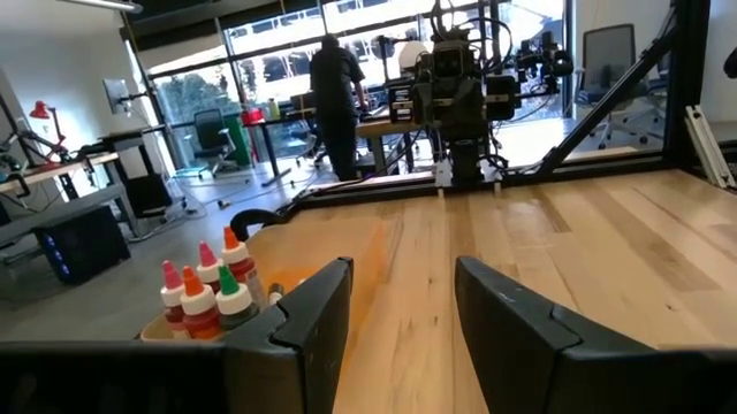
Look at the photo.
[request] Is the white cap at (234, 304) on the left or right of the gripper as seen in the photo?
[reply] Left.
[request] Is the bottle at (198, 297) on the left or right of the gripper as seen in the photo?
[reply] Left.
[request] What's the approach distance from the fingertips to the white cap at (234, 304)?
[reply] 0.164 meters.
